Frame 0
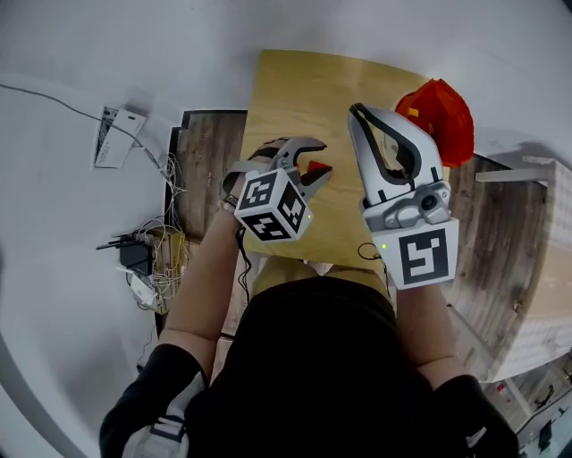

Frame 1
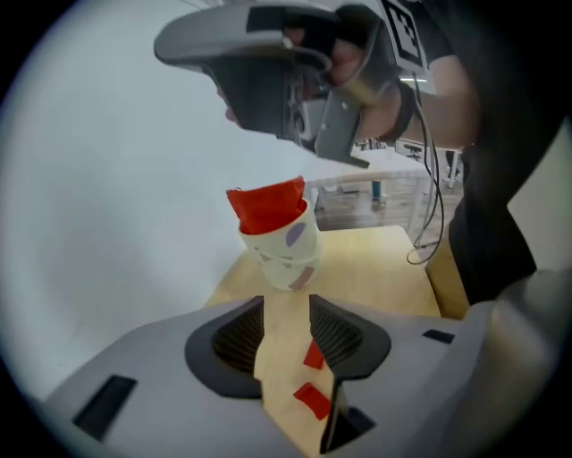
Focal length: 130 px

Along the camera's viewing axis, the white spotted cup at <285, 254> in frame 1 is 11 inches out.
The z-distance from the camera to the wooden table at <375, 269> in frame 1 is 12 inches.
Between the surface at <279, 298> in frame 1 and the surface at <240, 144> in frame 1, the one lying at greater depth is the surface at <240, 144> in frame 1.
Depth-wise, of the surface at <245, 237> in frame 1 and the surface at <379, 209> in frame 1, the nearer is the surface at <245, 237> in frame 1.
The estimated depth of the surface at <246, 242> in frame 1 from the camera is 11 inches.
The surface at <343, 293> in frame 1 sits 11 inches from the camera.
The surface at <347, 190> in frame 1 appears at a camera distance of 95 inches.
